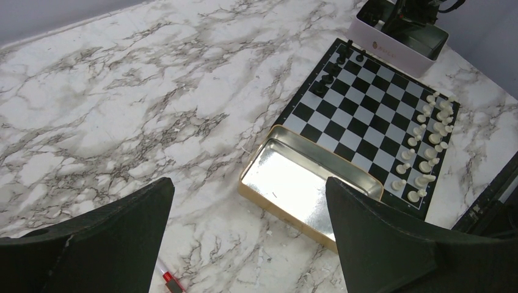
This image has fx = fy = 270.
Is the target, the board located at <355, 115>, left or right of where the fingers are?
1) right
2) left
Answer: 1
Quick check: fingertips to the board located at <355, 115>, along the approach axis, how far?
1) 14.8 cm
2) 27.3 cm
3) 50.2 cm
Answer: 2
